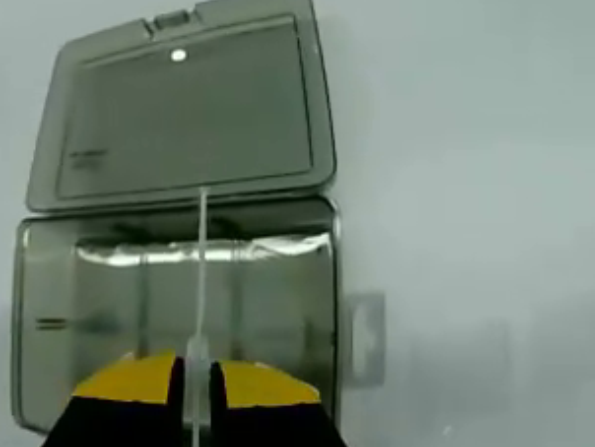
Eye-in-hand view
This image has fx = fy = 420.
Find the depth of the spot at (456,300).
Looks like 0.191 m.
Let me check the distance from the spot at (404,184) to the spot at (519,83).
They're about 0.091 m apart.
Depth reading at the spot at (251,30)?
Maybe 0.207 m.
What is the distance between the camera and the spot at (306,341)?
The camera is 0.197 m from the spot at (306,341).
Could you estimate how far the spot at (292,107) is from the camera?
Looks like 0.192 m.
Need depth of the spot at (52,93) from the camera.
I'd say 0.212 m.
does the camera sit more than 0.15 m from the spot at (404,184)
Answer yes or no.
Yes.
